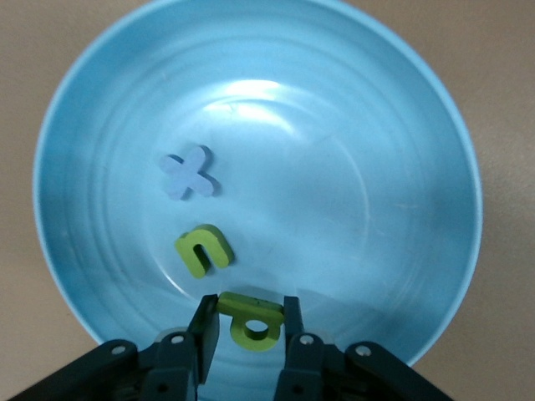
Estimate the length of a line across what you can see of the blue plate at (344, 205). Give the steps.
True size ~ 18.8 cm
Opposite edges: (36, 160), (480, 188)
Size in pixels = sqrt((480 - 36)**2 + (188 - 160)**2) = 445 px
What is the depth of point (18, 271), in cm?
19.5
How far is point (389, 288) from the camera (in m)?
0.162
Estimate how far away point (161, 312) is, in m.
0.183
